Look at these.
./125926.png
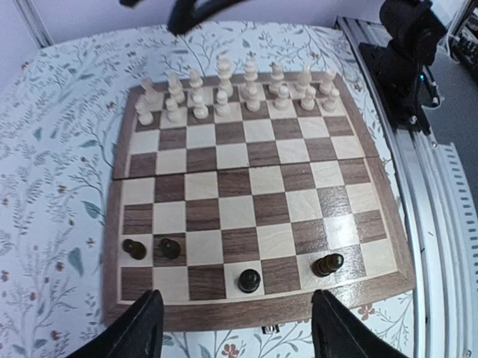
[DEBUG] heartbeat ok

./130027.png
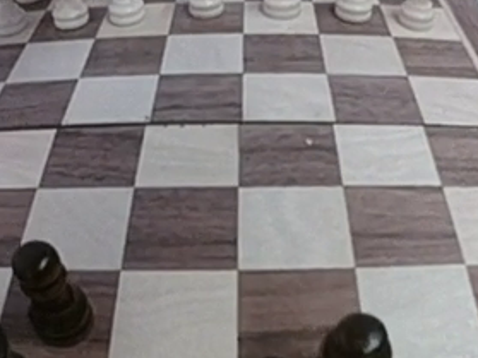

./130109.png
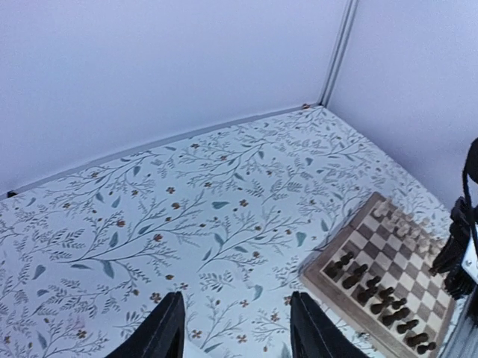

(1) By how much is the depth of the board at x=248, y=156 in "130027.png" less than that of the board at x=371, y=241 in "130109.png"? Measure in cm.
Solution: 23
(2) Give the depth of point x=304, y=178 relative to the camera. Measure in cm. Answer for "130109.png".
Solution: 55
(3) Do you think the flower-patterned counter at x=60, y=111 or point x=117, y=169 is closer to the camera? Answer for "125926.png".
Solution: point x=117, y=169
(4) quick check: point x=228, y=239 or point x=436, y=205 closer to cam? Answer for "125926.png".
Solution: point x=228, y=239
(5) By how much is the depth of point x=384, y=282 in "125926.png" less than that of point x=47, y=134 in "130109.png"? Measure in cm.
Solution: 23
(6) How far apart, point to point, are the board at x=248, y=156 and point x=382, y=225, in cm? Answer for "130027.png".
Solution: 5
